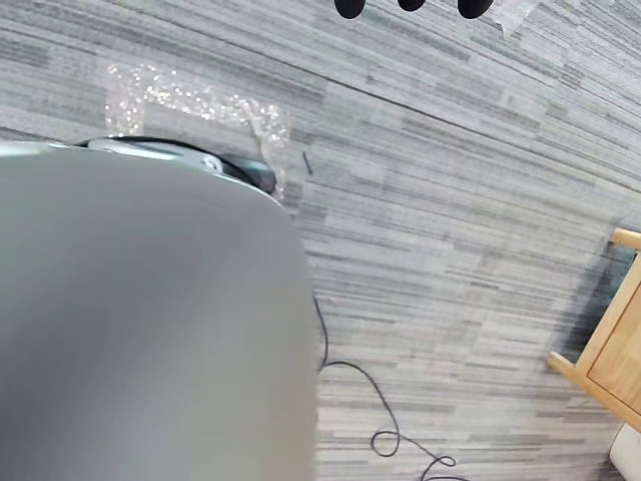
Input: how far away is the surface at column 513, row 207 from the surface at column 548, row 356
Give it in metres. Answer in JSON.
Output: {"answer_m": 0.421}
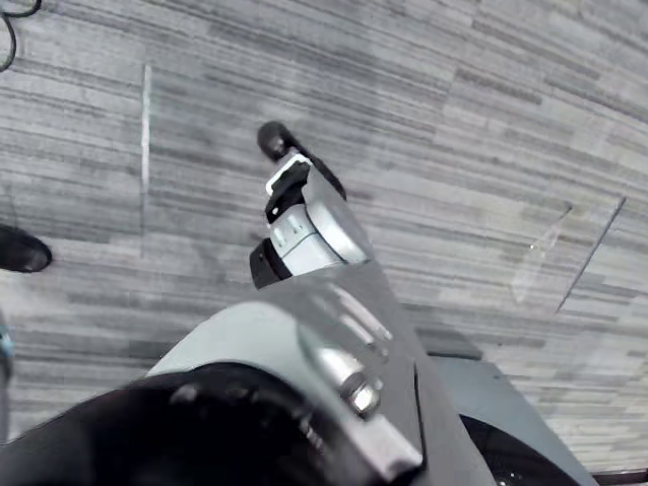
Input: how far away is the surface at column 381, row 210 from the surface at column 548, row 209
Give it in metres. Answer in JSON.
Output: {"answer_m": 0.413}
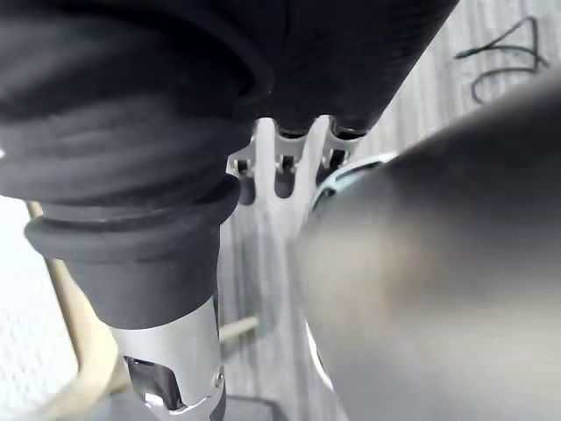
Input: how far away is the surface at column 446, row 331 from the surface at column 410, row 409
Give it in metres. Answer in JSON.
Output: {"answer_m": 0.024}
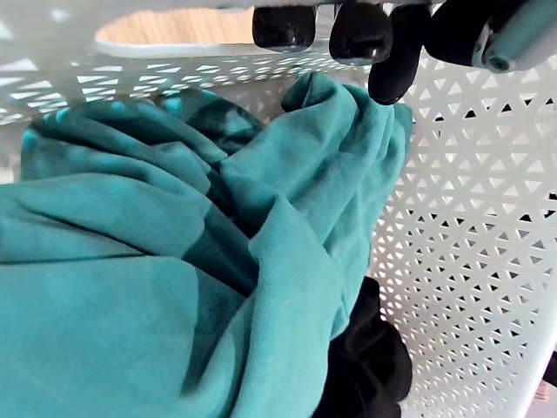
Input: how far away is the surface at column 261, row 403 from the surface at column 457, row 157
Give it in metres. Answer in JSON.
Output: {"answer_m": 0.234}
